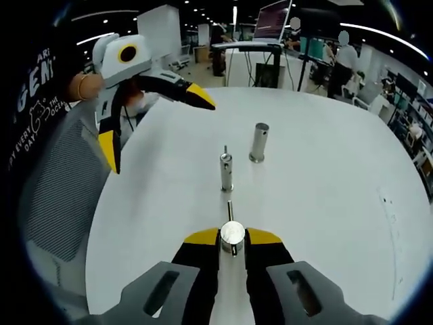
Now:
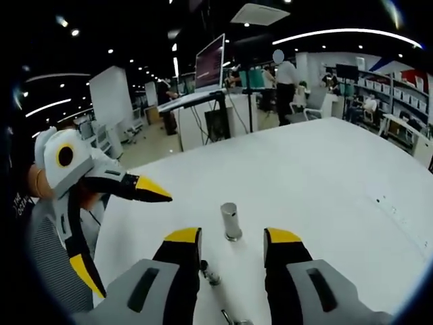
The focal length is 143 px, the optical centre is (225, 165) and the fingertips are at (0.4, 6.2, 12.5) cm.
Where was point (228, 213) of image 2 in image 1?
[261, 130]
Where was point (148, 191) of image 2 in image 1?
[196, 96]
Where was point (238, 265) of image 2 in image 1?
[252, 183]
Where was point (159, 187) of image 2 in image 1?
[207, 95]
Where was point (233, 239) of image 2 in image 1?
[254, 160]
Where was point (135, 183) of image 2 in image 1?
[187, 86]
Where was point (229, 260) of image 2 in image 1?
[245, 176]
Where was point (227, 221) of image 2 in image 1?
[257, 139]
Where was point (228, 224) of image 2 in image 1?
[256, 143]
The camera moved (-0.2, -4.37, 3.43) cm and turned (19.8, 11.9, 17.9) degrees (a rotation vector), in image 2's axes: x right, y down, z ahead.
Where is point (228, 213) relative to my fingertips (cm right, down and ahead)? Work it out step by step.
Match in image 1: (261, 130)
Lens distortion: too large to triangulate
Depth ≈ 16.1 cm
Right of the camera ≈ 0.3 cm
Down from the camera ≈ 5.6 cm
From the fingertips = (right, down, depth) - fingertips = (0.3, 5.6, 16.1) - (0.4, 6.2, 12.5) = (-0.1, -0.6, 3.6) cm
Between the fingers? no
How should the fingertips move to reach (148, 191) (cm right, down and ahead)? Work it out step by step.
Match in image 1: (196, 96)
Lens distortion: too large to triangulate
Depth ≈ 14.9 cm
Right of the camera ≈ -9.1 cm
Down from the camera ≈ 3.1 cm
From the fingertips = (right, down, depth) - fingertips = (-9.1, 3.1, 14.9) - (0.4, 6.2, 12.5) = (-9.5, -3.1, 2.4) cm
Between the fingers? no
